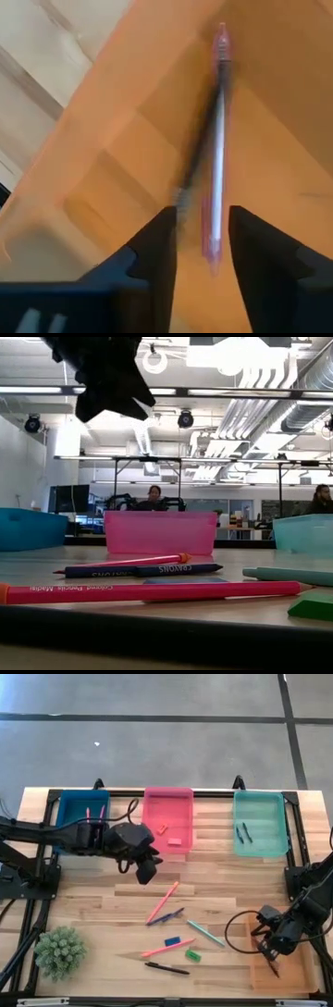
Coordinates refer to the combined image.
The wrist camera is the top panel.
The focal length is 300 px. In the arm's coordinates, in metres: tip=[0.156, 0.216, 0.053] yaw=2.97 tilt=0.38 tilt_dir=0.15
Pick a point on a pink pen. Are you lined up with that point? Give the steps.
Pink pen: at (217, 139)
Where the gripper would land: (239, 152)
Gap right in the image ~ -0.011 m
Gap up in the image ~ 0.006 m
Image right, in the arm's axes = (cos(yaw), sin(yaw)) = (cos(2.97), sin(2.97)) = (-0.985, 0.171)
Image up, in the arm's axes = (-sin(yaw), cos(yaw)) = (-0.171, -0.985)
Move = gap right * image right + gap up * image up = -0.011 * (-0.985, 0.171) + 0.006 * (-0.171, -0.985) = (0.010, -0.008) m
Target = tip + move = (0.156, 0.216) + (0.010, -0.008) = (0.166, 0.208) m
Distance to move = sqrt(0.010**2 + (-0.008)**2) = 0.013 m
Lined up (within 0.02 m)? 0.013 < 0.02, so yes
